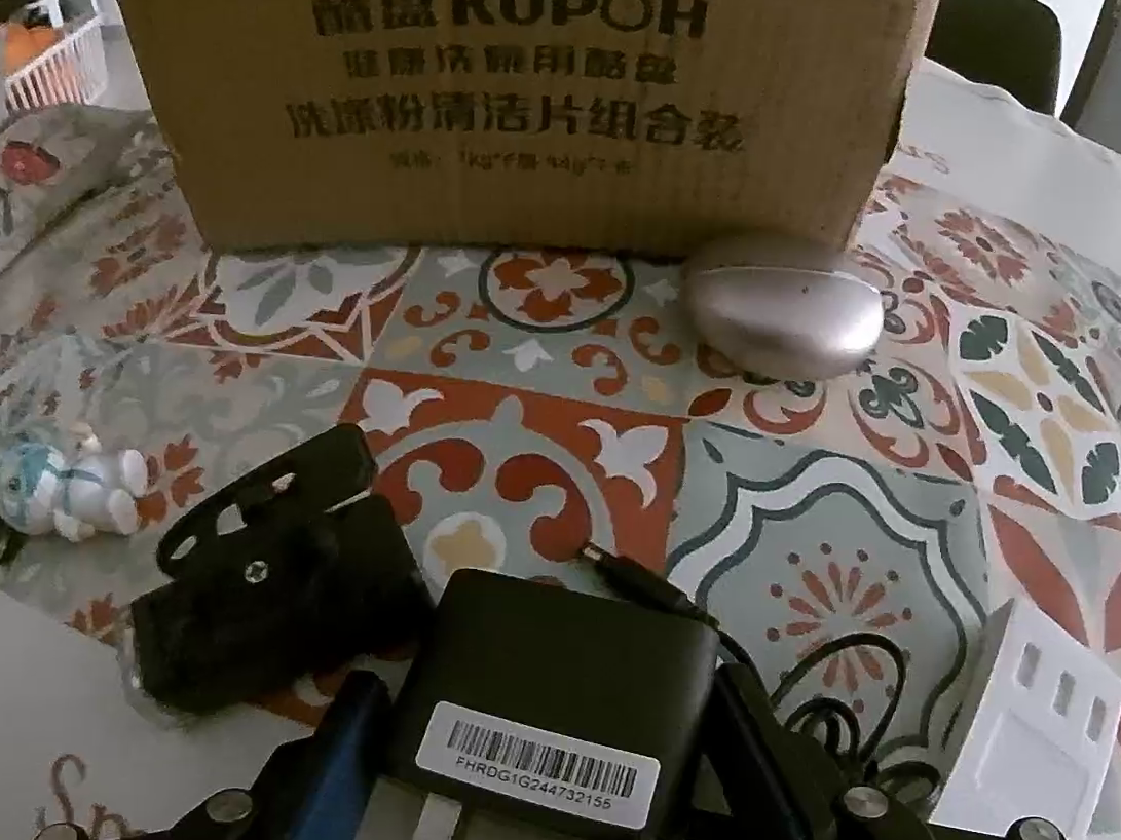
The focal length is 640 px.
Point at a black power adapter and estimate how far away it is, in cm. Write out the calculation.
Position in the image: (548, 705)
Endpoints: (409, 672), (696, 743)
Apparent size = sqrt((696 - 409)^2 + (743 - 672)^2) = 296 px
Actual size: about 4.8 cm
Depth = focal length * actual size / apparent size = 640 * 4.8 / 296 = 10.4 cm
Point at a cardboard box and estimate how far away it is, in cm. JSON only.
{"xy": [605, 29], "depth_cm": 12.7}
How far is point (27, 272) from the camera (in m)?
0.22
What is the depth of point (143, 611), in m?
0.12
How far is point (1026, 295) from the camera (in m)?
0.20
